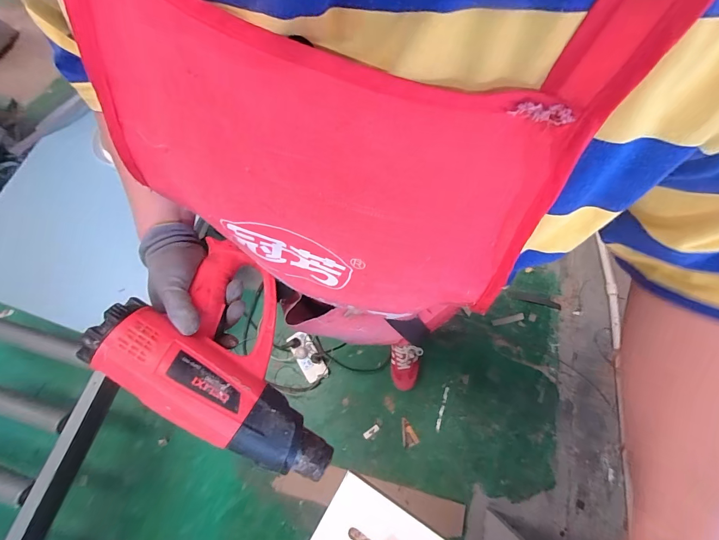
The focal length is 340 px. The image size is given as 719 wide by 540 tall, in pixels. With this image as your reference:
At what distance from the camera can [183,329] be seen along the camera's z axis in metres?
0.320

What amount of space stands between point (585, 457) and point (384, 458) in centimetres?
60.8

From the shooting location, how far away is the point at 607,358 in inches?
45.81

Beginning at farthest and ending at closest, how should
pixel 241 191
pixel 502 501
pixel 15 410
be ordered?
pixel 15 410, pixel 502 501, pixel 241 191

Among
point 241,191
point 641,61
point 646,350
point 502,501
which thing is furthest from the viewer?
point 502,501

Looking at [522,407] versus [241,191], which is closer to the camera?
[241,191]

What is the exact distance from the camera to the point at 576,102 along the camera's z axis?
0.124 metres

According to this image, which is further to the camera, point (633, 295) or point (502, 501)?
point (502, 501)

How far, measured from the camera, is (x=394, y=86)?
5.32 inches

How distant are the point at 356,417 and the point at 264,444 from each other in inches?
35.32

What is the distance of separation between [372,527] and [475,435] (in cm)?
88.7

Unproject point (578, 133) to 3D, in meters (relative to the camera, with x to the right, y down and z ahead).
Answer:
(0.081, -0.050, 0.126)

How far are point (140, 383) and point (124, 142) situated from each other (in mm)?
200

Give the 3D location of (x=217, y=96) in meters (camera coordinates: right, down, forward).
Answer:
(-0.068, -0.083, 0.163)

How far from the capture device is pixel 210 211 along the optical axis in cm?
22.8

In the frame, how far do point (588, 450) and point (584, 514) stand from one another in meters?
0.168

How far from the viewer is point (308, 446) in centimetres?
33.2

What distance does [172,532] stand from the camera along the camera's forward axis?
3.350 ft

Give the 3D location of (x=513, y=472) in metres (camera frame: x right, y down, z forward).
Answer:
(0.474, 0.622, 1.047)

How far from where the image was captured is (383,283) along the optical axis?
227 millimetres

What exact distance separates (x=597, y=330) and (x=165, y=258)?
4.463 ft

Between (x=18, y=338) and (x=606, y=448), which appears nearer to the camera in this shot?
(x=606, y=448)

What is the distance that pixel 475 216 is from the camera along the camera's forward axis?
17.5 cm
